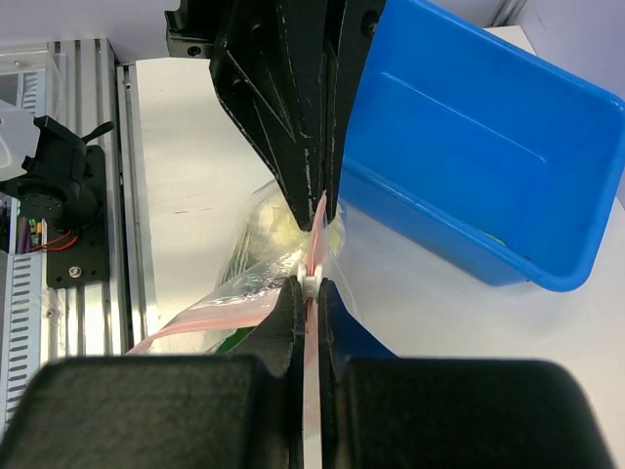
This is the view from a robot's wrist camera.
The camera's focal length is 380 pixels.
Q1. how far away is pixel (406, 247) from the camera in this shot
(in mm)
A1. Approximately 529 millimeters

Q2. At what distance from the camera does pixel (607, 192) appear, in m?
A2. Approximately 0.441 meters

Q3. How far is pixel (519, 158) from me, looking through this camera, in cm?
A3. Approximately 60.2 centimeters

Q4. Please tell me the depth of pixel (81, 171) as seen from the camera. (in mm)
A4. Approximately 417 millimeters

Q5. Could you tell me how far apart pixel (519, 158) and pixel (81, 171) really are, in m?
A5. Approximately 0.611 meters

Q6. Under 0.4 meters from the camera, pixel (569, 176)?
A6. No

